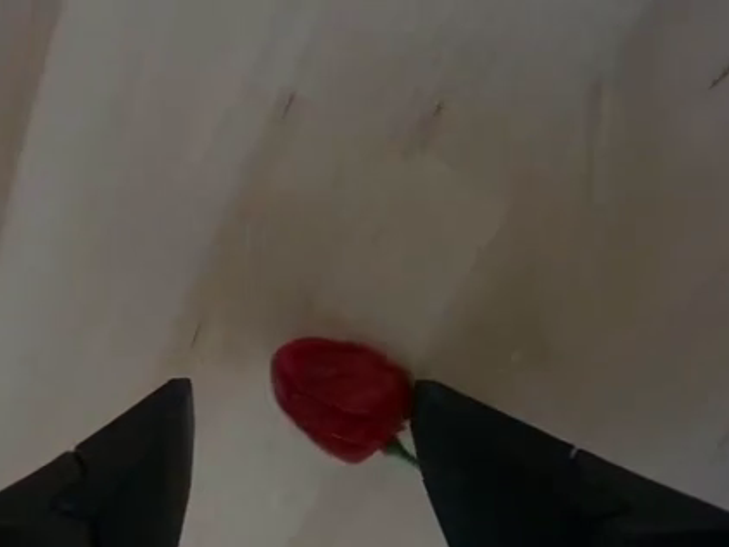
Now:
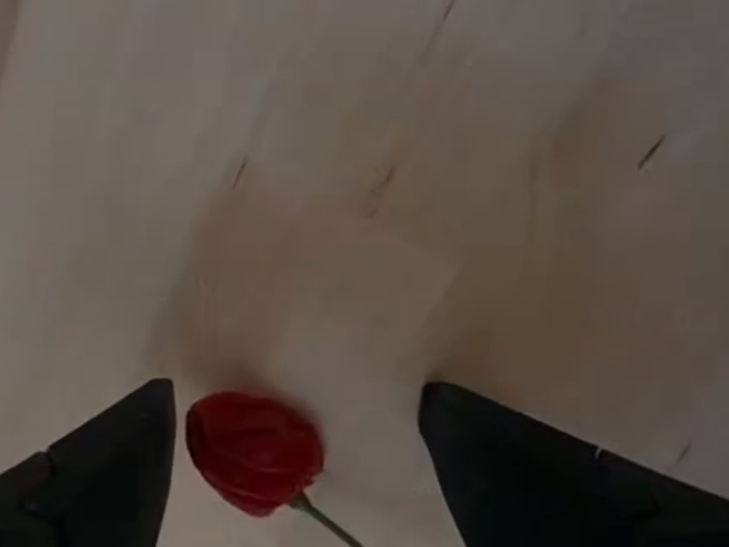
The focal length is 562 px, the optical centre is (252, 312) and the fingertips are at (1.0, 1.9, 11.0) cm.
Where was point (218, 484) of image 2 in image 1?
[307, 427]
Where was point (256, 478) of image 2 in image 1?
[345, 422]
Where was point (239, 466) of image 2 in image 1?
[327, 410]
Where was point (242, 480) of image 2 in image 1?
[331, 424]
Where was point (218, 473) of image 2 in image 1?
[306, 417]
